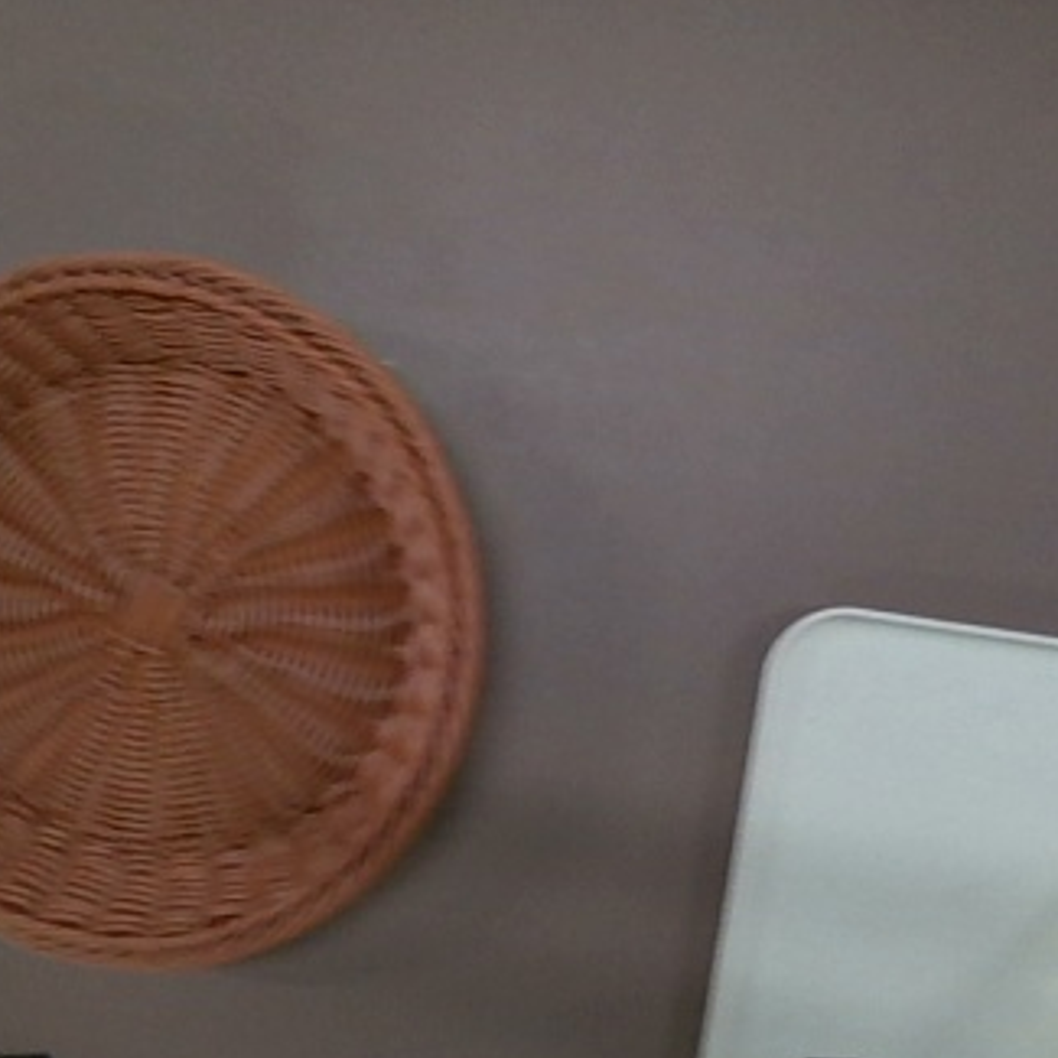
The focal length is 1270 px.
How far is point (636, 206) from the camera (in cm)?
53.8
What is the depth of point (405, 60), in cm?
53.8
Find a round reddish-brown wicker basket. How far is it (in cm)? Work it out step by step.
Location: (138, 584)
Edges: (136, 258), (136, 965)
Size in pixels = 965 − 258 = 707 px
Real size ≈ 28.8 cm
Depth = focal length × real size ÷ size in pixels = 1270 × 28.8 ÷ 707 = 51.7 cm
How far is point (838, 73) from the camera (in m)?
0.53
